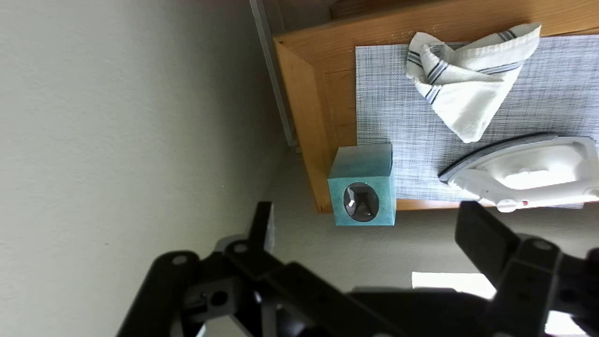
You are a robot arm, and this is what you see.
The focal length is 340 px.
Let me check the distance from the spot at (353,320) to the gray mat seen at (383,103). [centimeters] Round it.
63
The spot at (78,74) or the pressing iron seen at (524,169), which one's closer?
spot at (78,74)
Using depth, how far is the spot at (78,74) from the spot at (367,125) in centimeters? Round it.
51
